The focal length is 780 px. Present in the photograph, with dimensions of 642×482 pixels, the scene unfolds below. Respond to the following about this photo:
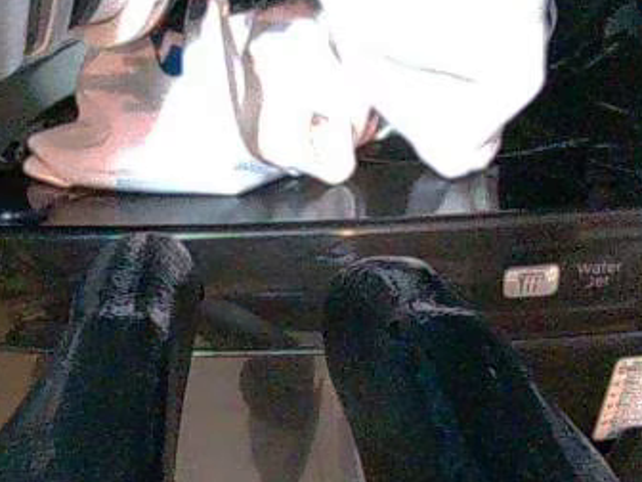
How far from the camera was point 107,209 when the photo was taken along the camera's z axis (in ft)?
1.085

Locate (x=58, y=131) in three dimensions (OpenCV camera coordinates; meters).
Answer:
(-0.124, -0.052, 0.351)

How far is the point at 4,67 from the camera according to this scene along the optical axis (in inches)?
8.26

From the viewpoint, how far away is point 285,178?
0.345m

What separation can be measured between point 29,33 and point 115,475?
0.612ft

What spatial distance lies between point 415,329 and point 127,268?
3.1 centimetres

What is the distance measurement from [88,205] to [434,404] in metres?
0.291

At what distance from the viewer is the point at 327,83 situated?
337 mm

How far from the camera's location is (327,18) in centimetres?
32.8

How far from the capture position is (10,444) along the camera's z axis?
62 mm

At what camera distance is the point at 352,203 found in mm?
326

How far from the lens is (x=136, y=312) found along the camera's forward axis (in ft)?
0.245

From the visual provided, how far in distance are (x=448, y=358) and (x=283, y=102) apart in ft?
0.886

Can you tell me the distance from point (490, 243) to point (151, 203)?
0.142 meters

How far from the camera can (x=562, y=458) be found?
67 mm

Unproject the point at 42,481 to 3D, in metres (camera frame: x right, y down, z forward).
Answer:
(-0.022, 0.019, 0.058)

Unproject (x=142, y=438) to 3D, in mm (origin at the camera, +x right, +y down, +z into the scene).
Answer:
(-15, 16, 63)

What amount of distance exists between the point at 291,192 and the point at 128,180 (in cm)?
7.3
